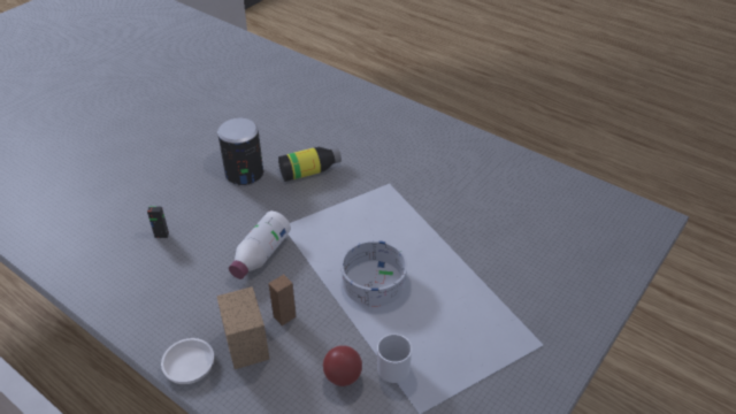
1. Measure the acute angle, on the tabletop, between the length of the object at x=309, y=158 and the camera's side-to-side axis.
Around 23 degrees
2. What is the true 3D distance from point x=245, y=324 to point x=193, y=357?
Around 117 mm
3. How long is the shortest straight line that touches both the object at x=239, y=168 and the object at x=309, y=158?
Around 30 mm
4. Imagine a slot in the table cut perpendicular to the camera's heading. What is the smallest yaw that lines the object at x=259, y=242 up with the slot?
Around 64 degrees
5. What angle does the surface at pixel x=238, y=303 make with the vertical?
Around 90 degrees
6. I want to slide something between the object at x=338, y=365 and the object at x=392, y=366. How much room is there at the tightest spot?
Around 22 mm
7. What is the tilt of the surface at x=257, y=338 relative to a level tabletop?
Around 90 degrees
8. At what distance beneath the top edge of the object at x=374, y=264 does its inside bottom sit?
Around 42 mm
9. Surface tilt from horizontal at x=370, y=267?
Around 1 degree
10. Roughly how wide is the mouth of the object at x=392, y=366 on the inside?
Around 46 mm
